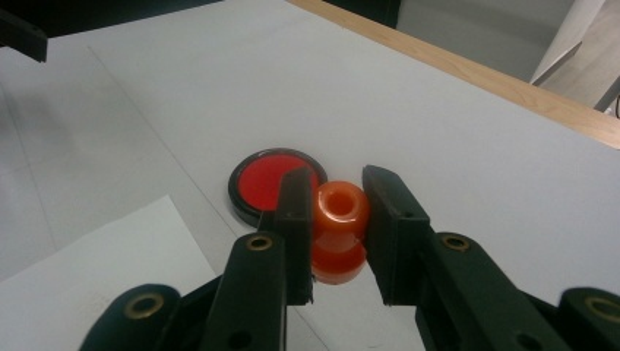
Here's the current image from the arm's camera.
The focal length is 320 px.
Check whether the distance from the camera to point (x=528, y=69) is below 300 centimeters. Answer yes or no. Yes.
